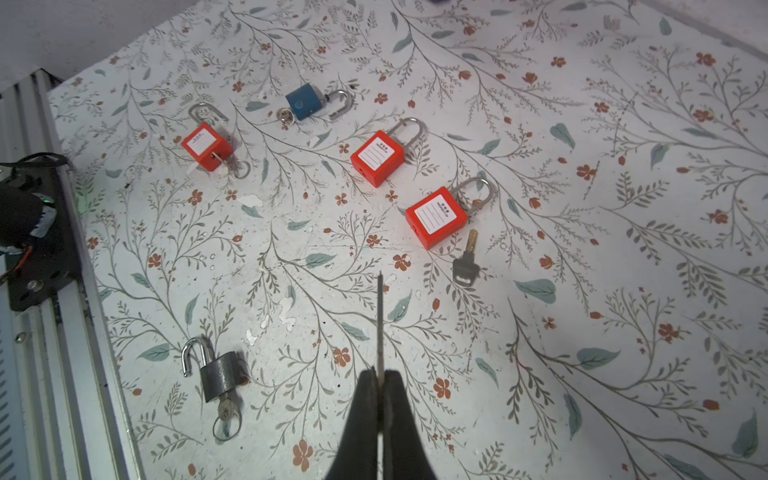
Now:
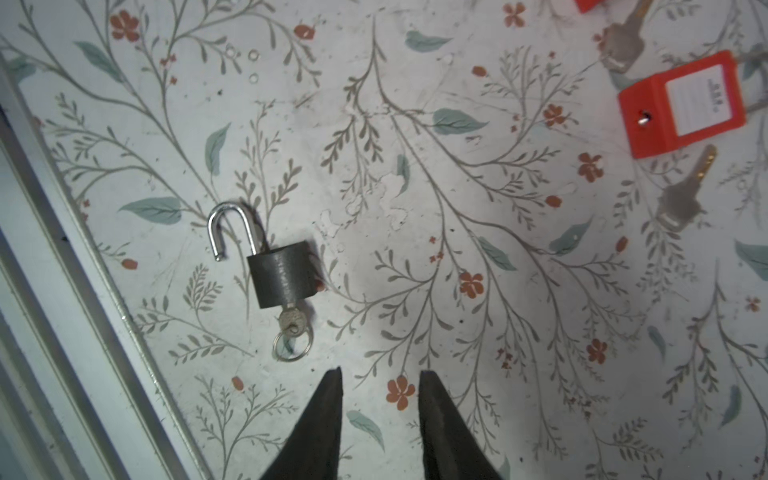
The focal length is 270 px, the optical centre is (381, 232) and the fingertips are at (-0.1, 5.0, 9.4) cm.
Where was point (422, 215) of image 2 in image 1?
[305, 317]
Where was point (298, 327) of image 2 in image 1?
[228, 411]
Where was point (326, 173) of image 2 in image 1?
[248, 307]
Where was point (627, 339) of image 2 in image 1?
[462, 373]
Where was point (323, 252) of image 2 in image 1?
[247, 356]
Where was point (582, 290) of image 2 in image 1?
[418, 342]
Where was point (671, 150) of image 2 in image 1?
[438, 241]
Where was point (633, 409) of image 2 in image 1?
[488, 435]
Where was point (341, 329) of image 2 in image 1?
[259, 409]
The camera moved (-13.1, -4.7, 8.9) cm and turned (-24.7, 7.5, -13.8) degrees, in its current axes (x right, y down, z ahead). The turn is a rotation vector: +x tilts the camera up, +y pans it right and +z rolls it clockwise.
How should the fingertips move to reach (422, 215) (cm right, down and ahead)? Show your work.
Same point in image 1: (305, 317)
Lens distortion: small
Without the rotation = (305, 317) rotated by (24.7, -7.5, 13.8) degrees = (263, 175)
Shift in x = 263 - 422 = -159 px
Pixels from centre = 263 - 381 = -118 px
Depth = (focal length × move right - pixels from centre × move ahead) / shift = (270 × (-13.1) - (-118) × 8.9) / (-159) = (-3537 - (-1050.2)) / (-159) = -2486.8 / (-159) = 15.6 cm
Right of the camera = (x - centre x) × depth / focal length = (422 - 381) × 15.6 / 270 = 2.4 cm
Down from the camera = (y - centre y) × depth / focal length = (215 - 232) × 15.6 / 270 = -1.0 cm
Offset = (right, down, depth) - fingertips = (2.4, -1.0, 15.6) - (-0.1, 5.0, 9.4) = (2.5, -6.0, 6.2) cm
Between the fingers? no
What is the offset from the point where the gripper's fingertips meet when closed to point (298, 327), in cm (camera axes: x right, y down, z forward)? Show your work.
Same point in image 1: (228, 411)
Lens distortion: small
Without the rotation = (228, 411) rotated by (24.7, -7.5, 13.8) degrees = (180, 242)
Shift in x = 180 - 298 = -118 px
Pixels from centre = 180 - 381 = -201 px
Depth = (focal length × move right - pixels from centre × move ahead) / shift = (270 × (-13.1) - (-201) × 8.9) / (-118) = (-3537 - (-1788.9)) / (-118) = -1748.1 / (-118) = 14.8 cm
Right of the camera ≈ -4.6 cm
Down from the camera ≈ 4.9 cm
Offset = (right, down, depth) - fingertips = (-4.6, 4.9, 14.8) - (-0.1, 5.0, 9.4) = (-4.5, -0.1, 5.4) cm
Between the fingers? no
